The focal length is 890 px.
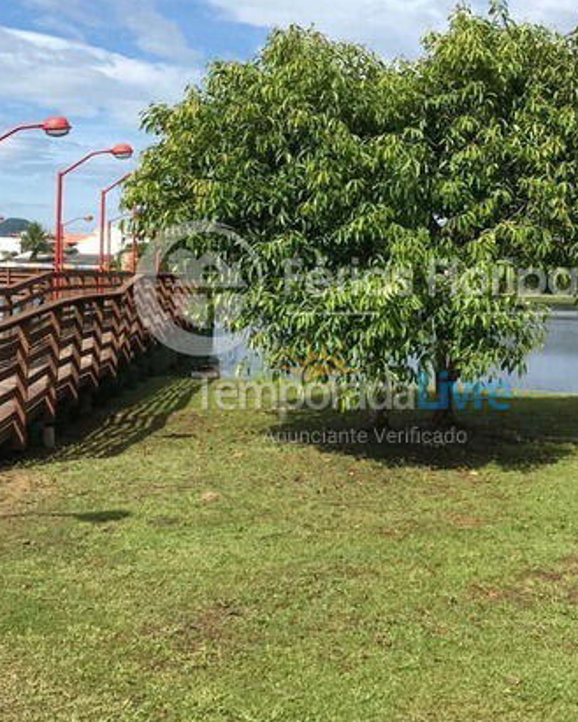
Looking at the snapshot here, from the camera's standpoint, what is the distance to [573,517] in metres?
7.55

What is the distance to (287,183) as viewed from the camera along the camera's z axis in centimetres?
909

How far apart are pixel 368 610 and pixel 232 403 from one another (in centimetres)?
907

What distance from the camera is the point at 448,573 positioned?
6147 mm

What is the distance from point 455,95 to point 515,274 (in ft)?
6.80

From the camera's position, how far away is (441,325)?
9153mm

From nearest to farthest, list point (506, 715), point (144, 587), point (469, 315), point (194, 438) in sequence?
point (506, 715), point (144, 587), point (469, 315), point (194, 438)

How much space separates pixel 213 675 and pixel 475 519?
3.56 meters

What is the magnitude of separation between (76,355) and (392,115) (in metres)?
5.10

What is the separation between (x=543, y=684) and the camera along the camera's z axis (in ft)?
14.6

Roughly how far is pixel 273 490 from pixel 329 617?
3216mm

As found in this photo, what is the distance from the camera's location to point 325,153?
29.2 ft

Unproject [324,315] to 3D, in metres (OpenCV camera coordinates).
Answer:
(0.37, -0.48, 9.08)

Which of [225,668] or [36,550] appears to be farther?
[36,550]

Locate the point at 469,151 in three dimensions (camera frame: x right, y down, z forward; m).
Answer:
(1.92, -2.22, 9.15)

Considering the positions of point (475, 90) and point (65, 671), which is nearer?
point (65, 671)

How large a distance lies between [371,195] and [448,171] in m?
0.99

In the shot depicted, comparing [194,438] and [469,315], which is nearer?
[469,315]

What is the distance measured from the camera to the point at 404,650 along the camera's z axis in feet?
16.0

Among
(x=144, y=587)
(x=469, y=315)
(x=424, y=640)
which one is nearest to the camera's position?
(x=424, y=640)

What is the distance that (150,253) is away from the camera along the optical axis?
15.7m

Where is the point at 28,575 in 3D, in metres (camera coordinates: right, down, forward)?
(-1.71, 1.41, 6.15)

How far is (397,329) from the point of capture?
28.8 feet
